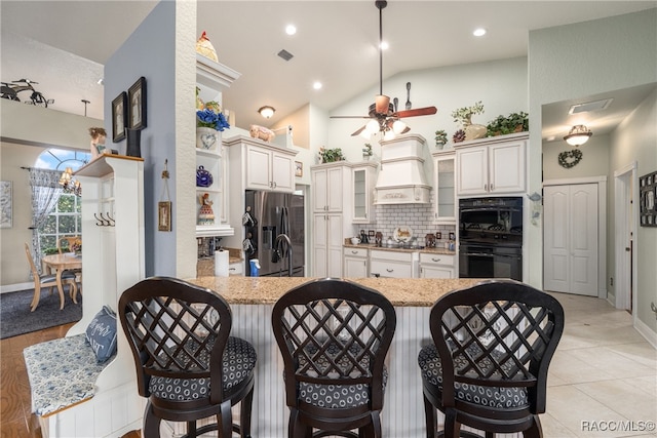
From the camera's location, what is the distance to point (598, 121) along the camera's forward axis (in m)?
3.99

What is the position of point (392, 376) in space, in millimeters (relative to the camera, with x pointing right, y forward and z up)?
(346, 1595, -852)

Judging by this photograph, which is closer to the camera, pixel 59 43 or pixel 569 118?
pixel 59 43

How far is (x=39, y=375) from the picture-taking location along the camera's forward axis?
1.91m

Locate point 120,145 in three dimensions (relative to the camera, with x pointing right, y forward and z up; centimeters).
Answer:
(-174, 247, 62)

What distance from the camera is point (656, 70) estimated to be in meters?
2.82

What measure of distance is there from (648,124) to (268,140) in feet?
14.2

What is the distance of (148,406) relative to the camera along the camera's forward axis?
129 cm

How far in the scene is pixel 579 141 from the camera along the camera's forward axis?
13.0 ft

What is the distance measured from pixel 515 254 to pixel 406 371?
104 inches

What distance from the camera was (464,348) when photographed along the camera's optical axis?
3.48 ft

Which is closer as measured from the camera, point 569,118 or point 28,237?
point 569,118

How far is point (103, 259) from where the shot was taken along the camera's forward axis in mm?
2525

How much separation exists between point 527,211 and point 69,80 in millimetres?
6330

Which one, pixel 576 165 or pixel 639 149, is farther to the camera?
pixel 576 165

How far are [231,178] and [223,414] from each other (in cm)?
298

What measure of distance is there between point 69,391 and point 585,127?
5892mm

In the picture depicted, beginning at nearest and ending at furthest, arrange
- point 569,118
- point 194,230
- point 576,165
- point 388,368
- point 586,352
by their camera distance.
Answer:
point 388,368 → point 194,230 → point 586,352 → point 569,118 → point 576,165

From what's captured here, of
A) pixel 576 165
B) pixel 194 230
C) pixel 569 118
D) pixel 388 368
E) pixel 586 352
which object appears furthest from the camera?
pixel 576 165

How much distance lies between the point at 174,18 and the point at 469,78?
4.14m

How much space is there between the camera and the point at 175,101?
5.91 feet

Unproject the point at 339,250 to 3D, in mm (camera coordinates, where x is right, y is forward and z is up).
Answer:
(184, 5047, -543)

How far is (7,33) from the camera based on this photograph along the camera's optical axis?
315cm
